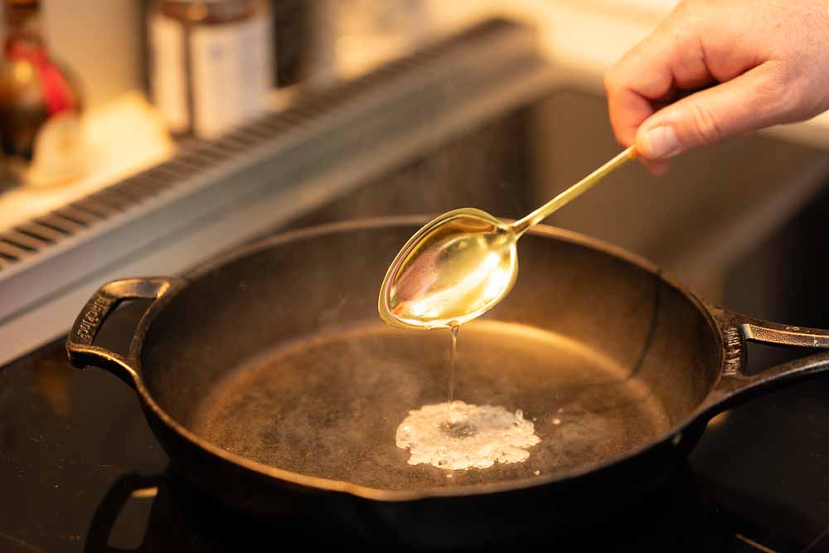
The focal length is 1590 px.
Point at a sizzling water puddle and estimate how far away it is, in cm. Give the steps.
Position in the image: (465, 432)
Opposite edges: (399, 427), (540, 439)
Span in the image = √((540 − 399)² + (439 − 427)²) = 142 px
Actual span ≈ 6.3 cm
Distance = focal length × actual span / span in the image = 1590 × 6.3 / 142 = 70.5 cm
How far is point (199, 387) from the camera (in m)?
0.743
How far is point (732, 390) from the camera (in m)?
0.628
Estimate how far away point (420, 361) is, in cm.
77.5
